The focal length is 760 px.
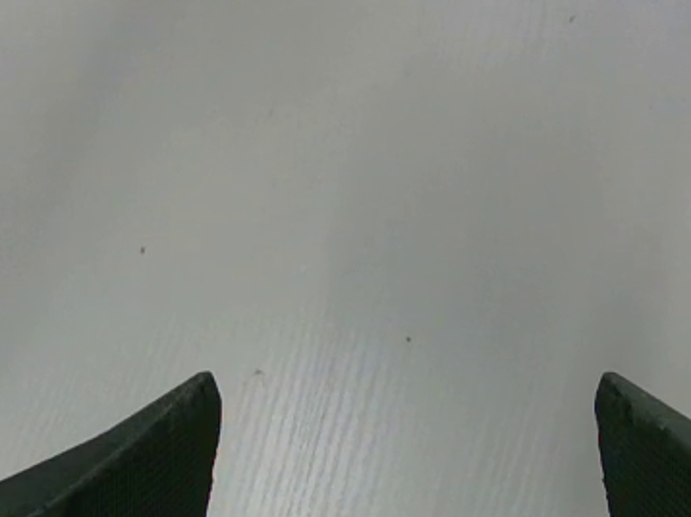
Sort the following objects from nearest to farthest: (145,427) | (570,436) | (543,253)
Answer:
1. (145,427)
2. (570,436)
3. (543,253)

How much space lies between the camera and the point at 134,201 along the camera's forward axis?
0.37m

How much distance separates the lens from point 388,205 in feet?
1.09

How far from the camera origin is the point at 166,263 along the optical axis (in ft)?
1.17

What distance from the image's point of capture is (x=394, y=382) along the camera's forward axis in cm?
31.2

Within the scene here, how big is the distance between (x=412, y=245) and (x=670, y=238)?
107 millimetres

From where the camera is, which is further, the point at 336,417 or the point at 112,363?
the point at 112,363

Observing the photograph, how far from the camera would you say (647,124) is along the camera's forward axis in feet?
1.01

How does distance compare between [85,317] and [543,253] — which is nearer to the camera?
[543,253]

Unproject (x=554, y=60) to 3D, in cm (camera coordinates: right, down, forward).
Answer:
(9.2, -8.7, 32.8)

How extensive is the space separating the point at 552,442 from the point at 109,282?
0.700 ft

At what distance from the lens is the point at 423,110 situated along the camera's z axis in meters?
0.34

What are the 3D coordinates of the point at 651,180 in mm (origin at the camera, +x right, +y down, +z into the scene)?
(127, -32, 303)

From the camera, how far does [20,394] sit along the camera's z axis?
0.36 meters

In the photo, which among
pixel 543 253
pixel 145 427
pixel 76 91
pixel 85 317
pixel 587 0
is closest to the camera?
pixel 145 427

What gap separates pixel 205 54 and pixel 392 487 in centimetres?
22.4

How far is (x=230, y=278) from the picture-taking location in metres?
0.34

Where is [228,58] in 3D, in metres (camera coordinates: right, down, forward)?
(-0.056, -0.096, 0.374)

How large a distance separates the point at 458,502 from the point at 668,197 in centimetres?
15.0

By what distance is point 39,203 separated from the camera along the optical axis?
1.257 ft

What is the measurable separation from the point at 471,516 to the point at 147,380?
0.15 m

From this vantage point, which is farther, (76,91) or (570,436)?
(76,91)

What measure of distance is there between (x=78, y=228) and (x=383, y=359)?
0.540 feet
